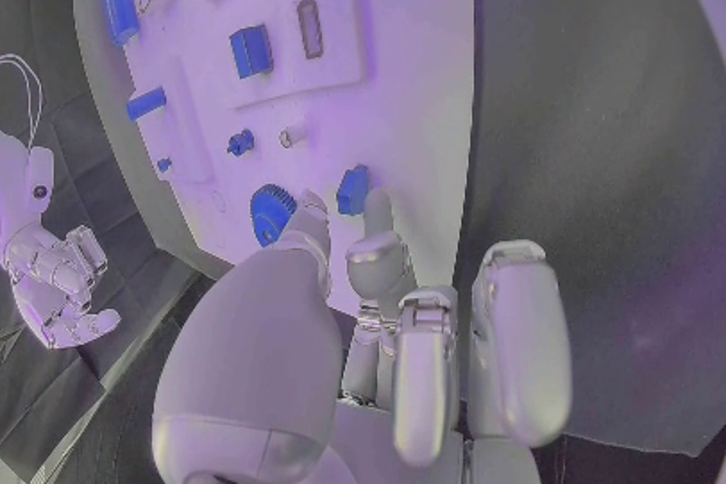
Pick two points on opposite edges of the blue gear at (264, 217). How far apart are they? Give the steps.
Actual span ≈ 4.3 cm
Opposite edges: (255, 233), (282, 189)
Span in pixels = √((282 − 255)² + (233 − 189)²) = 52 px
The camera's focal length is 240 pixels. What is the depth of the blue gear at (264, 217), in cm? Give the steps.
Depth = focal length × actual span / span in pixels = 240 × 4.3 / 52 = 19.8 cm
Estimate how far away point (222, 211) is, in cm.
26.7
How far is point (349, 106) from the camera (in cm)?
12.5
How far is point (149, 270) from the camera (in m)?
1.041
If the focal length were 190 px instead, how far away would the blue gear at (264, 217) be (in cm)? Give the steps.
Depth = focal length × actual span / span in pixels = 190 × 4.3 / 52 = 15.7 cm
